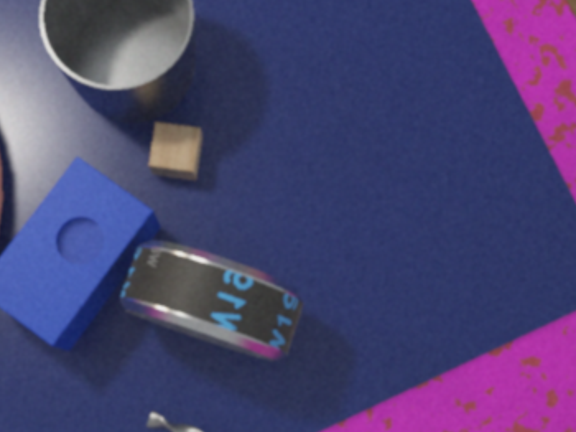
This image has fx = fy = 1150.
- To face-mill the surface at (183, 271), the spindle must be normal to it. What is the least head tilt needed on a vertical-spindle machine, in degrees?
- 20°
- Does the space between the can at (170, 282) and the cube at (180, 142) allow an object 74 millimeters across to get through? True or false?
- false
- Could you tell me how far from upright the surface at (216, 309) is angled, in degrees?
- 83°
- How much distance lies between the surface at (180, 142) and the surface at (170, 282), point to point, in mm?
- 97 millimeters
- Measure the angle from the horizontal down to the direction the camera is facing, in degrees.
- 81°
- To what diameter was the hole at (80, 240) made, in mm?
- 23 millimeters
